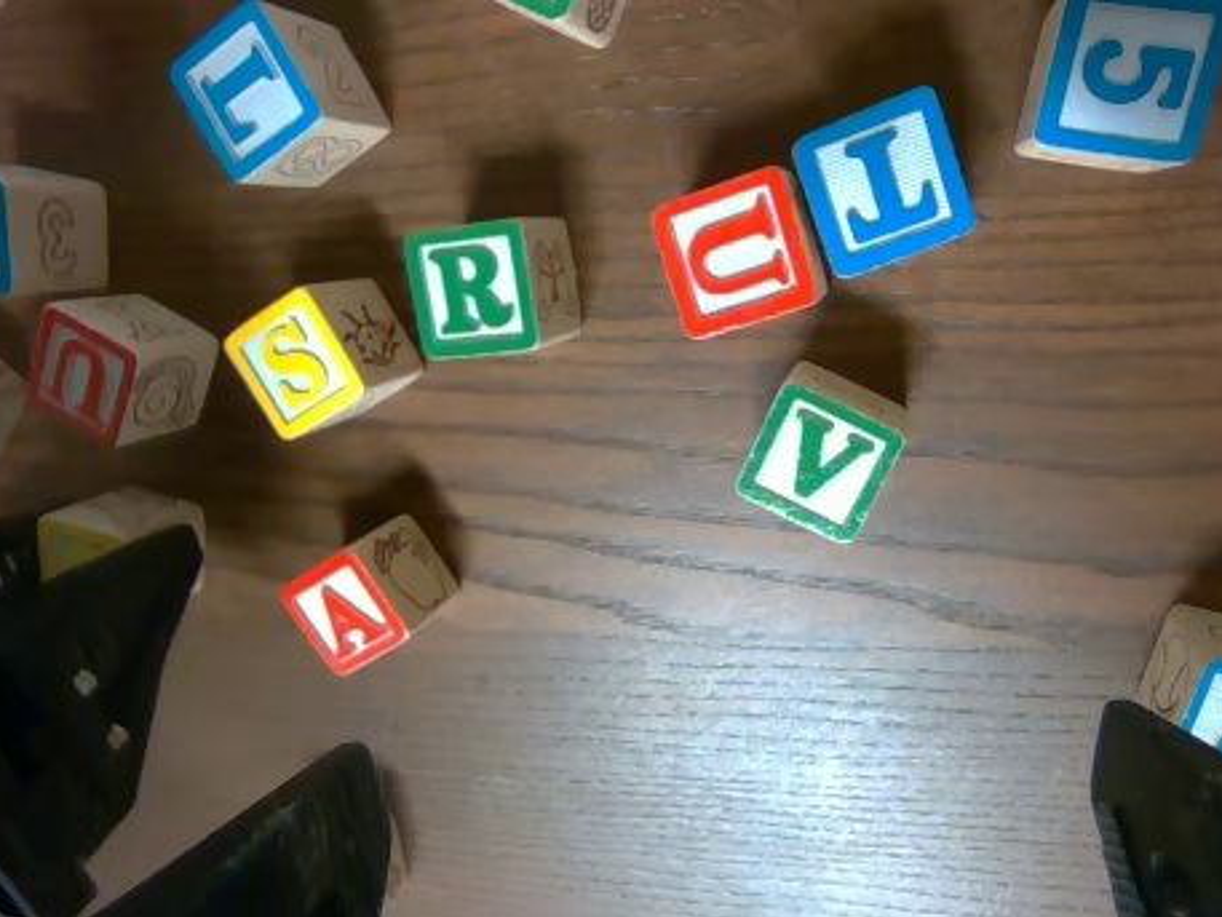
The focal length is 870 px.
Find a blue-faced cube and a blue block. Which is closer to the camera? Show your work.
Blue-faced cube: pixel (1132, 52), depth ≈ 16.0 cm
Blue block: pixel (241, 84), depth ≈ 19.8 cm
Depths: 16.0 < 19.8
Closer to the camera: blue-faced cube
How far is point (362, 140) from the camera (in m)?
0.220
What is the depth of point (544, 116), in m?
0.216
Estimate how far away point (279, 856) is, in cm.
7.3
